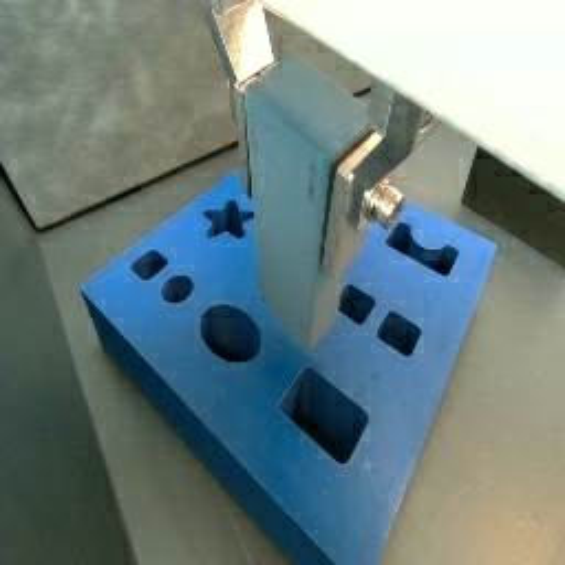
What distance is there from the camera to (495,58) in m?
0.062

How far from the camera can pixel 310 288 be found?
0.496 feet

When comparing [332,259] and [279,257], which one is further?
[279,257]

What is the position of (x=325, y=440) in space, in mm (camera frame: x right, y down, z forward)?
(33, 78, 229)

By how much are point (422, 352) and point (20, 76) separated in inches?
17.45

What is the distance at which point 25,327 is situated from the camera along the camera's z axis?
231mm

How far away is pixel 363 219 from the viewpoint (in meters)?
0.120

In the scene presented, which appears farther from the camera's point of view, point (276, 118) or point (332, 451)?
point (332, 451)

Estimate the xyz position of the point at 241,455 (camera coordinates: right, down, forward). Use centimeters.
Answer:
(-1.7, 6.5, 17.6)

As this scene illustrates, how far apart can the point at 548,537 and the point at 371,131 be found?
0.215 metres

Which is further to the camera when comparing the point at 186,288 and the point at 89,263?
the point at 89,263

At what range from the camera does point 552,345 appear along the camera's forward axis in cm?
28.1

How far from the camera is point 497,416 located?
24.5cm

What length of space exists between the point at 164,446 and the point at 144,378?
0.037 m

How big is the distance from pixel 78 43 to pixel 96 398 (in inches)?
12.64

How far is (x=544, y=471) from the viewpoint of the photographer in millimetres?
222

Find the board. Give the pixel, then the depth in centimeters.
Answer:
(199, 332), 22.3 centimeters

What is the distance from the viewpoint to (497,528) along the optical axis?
0.203 meters
